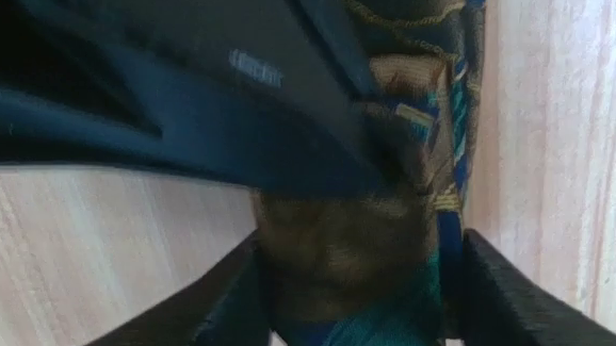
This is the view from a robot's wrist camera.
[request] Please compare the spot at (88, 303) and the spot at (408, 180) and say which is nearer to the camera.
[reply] spot at (408, 180)
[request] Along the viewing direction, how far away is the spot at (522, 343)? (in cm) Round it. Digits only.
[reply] 9
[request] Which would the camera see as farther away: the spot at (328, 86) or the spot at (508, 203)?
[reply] spot at (508, 203)
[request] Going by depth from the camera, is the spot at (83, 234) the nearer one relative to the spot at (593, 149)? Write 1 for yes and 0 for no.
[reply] 0
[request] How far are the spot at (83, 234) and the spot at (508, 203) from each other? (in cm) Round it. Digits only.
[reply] 9
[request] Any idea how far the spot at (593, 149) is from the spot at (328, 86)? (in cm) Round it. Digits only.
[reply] 7
